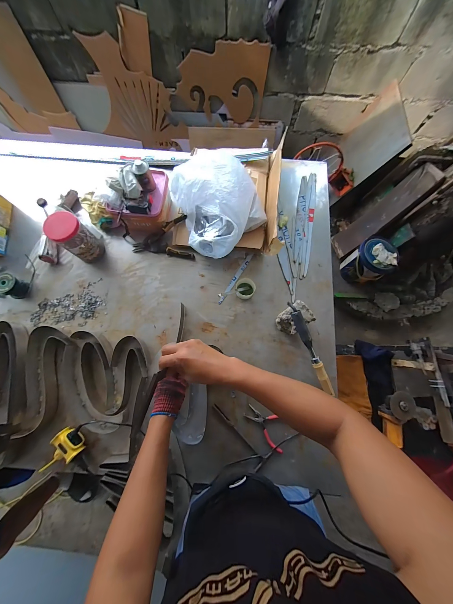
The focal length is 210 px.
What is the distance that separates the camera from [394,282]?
4.735ft

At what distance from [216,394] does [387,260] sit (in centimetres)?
122.3

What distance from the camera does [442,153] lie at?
1.083 meters

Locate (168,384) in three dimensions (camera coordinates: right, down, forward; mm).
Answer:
(-136, 193, 503)

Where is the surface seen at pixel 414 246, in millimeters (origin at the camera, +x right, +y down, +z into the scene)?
(1120, -332, 1281)

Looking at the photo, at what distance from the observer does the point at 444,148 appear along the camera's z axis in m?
1.065

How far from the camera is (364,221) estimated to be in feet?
4.571

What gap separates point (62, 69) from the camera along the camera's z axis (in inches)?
49.58

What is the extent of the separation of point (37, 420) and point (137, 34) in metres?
1.775

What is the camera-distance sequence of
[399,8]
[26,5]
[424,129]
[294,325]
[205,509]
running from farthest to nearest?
1. [424,129]
2. [26,5]
3. [399,8]
4. [294,325]
5. [205,509]

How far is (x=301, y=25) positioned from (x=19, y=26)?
1.440 metres

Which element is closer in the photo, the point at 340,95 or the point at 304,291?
the point at 304,291

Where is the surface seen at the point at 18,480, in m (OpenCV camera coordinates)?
(-0.750, 0.642, 0.773)

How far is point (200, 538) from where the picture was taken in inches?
17.63

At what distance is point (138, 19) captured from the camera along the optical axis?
103.8cm

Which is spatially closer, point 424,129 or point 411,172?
point 411,172

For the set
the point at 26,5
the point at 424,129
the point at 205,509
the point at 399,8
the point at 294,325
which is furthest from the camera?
the point at 424,129

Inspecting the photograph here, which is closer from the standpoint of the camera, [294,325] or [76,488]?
[294,325]

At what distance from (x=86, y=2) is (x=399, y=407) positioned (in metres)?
2.235

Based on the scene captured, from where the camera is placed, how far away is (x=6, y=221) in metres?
0.840

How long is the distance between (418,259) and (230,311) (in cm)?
140.1

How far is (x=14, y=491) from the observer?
127.0cm

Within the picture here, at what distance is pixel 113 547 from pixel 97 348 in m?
0.484
